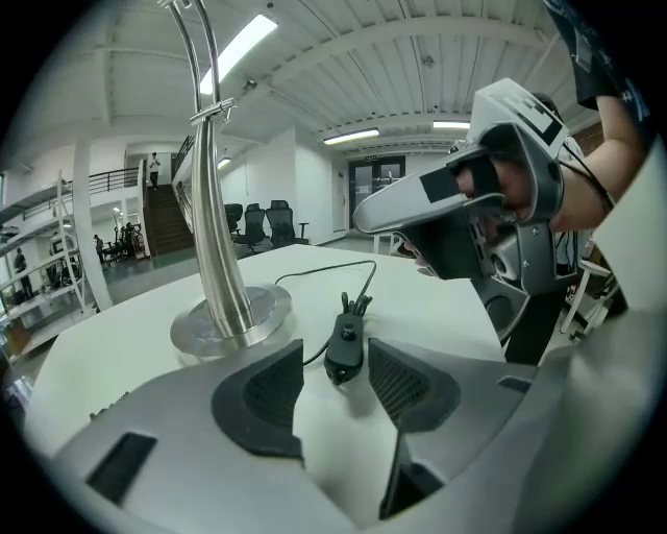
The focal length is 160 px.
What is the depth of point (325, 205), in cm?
407.3
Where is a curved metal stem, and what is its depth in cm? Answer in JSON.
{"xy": [220, 262], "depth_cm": 13.1}
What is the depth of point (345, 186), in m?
4.764
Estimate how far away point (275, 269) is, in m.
0.378
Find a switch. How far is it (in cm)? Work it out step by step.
Pixel: (345, 349)
Edges: (327, 349), (362, 349)
Apparent size = 362 − 327 = 35 px
True size ≈ 2.5 cm
Depth = focal length × true size ÷ apparent size = 160 × 2.5 ÷ 35 = 11.4 cm
